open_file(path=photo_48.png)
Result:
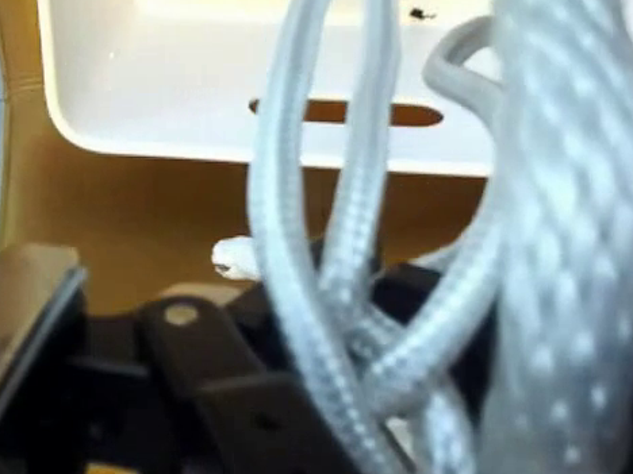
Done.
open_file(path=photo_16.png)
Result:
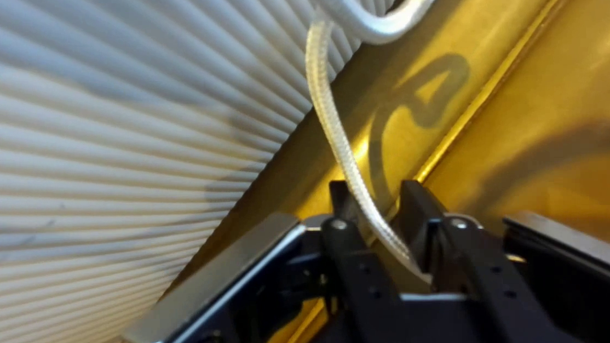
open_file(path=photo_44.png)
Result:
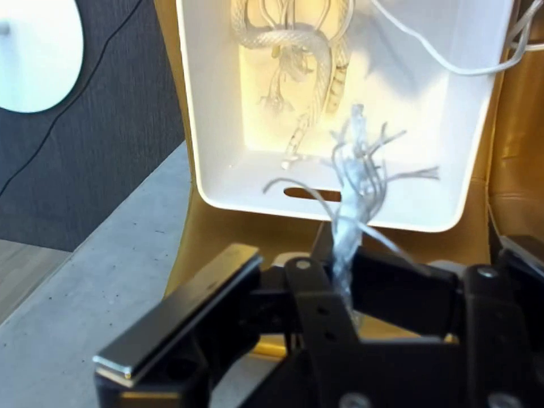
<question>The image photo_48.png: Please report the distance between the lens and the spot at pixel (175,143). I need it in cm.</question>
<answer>About 47.9 cm</answer>
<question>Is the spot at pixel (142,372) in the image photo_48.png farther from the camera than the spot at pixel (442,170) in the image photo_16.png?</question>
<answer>No</answer>
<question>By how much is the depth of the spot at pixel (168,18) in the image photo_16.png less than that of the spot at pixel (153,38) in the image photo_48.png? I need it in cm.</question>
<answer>49.5 cm</answer>
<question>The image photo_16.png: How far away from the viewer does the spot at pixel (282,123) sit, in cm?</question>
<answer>About 18.6 cm</answer>
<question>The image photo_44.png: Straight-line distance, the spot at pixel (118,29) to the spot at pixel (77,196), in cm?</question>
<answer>About 67.5 cm</answer>
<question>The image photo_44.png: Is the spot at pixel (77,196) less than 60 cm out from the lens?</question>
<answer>No</answer>
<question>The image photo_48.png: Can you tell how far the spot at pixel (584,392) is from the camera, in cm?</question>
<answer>About 13.4 cm</answer>
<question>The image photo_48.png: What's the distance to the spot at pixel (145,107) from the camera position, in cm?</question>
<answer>About 51.5 cm</answer>
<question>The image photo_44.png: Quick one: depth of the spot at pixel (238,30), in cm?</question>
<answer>About 51.8 cm</answer>
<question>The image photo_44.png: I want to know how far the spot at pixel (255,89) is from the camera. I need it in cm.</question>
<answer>About 58.1 cm</answer>
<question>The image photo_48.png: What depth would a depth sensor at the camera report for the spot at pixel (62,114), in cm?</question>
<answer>About 46.8 cm</answer>
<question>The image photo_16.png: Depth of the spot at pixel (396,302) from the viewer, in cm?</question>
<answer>About 8.5 cm</answer>
